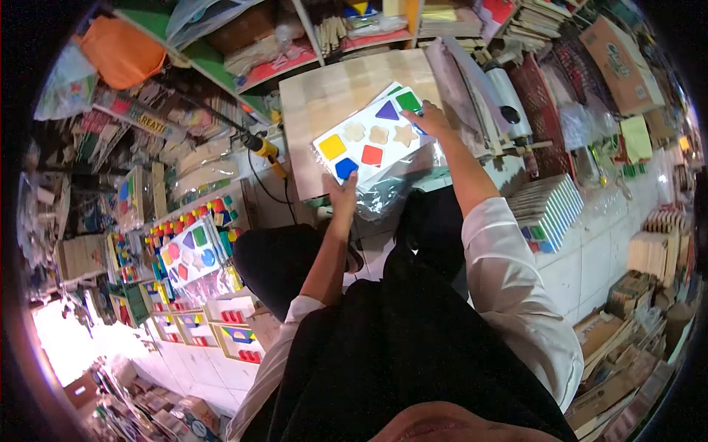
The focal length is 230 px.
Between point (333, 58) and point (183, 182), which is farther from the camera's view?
point (183, 182)

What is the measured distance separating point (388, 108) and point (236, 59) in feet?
1.619

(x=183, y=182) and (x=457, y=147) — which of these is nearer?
(x=457, y=147)

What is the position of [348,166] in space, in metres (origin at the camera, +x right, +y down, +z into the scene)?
(-0.037, -0.138, 0.533)

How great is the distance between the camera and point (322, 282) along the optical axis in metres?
0.402

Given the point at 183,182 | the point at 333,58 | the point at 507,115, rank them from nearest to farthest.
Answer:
the point at 507,115 → the point at 333,58 → the point at 183,182

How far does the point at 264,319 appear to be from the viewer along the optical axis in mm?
814

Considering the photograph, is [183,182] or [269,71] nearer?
[269,71]

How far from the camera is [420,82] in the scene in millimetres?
560

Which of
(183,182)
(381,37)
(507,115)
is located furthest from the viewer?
(183,182)

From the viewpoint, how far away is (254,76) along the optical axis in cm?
54.8

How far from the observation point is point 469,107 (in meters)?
0.492

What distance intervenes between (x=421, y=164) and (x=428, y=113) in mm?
141

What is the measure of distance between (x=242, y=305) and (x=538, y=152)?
1582mm

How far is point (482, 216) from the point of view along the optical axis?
30.5 cm

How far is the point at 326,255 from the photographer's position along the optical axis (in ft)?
1.418

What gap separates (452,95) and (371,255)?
671 mm

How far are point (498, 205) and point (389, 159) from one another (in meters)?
0.305

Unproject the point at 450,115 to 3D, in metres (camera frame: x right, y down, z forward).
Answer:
(0.246, -0.306, 0.557)

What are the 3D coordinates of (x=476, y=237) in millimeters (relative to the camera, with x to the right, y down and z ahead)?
(162, 21, 297)

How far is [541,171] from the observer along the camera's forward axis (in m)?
0.784

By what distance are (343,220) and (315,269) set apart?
0.373ft

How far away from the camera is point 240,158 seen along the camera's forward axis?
92.6 cm
